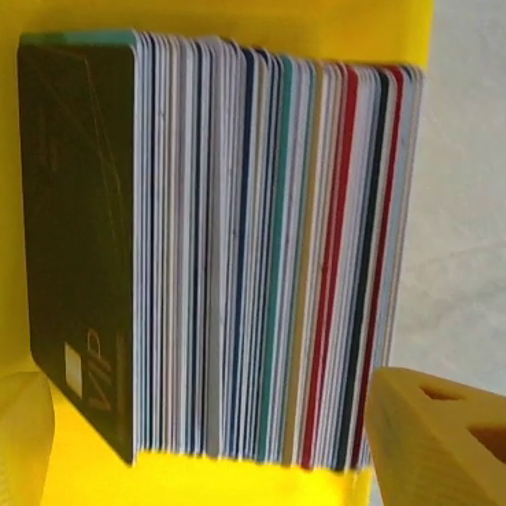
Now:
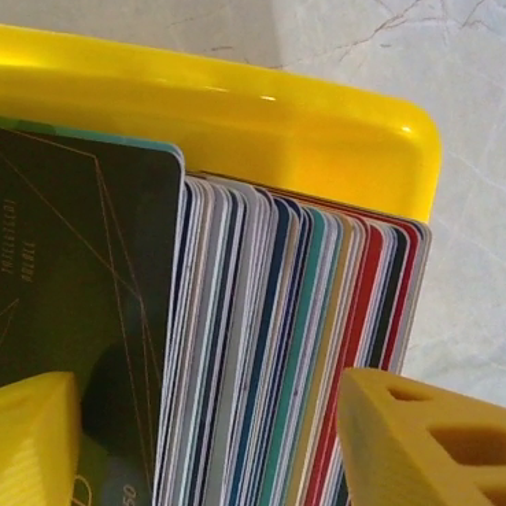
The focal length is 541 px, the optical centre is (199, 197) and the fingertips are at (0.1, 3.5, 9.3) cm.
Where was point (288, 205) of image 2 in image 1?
[255, 51]
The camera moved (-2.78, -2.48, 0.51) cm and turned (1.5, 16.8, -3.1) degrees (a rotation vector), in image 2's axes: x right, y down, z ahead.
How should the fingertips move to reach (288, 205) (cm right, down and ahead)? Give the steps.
In image 1: (255, 51)
Lens distortion: small
Without the rotation = (255, 51) rotated by (-1.5, -16.8, 3.1) degrees = (103, 64)
Shift in x = 103 - 288 = -185 px
Pixels from centre = 103 - 199 = -96 px
Depth = (focal length * move right - pixels from centre * move ahead) / shift = (541 * (-2.78) - (-96) * 0.51) / (-185) = (-1503.98 - (-48.96)) / (-185) = -1455.02 / (-185) = 7.9 cm
Right of the camera = (x - centre x) * depth / focal length = (288 - 199) * 7.9 / 541 = 1.3 cm
Down from the camera = (y - centre y) * depth / focal length = (205 - 197) * 7.9 / 541 = 0.1 cm
Offset = (right, down, depth) - fingertips = (1.3, 0.1, 7.9) - (0.1, 3.5, 9.3) = (1.2, -3.4, -1.4) cm
Between the fingers? no
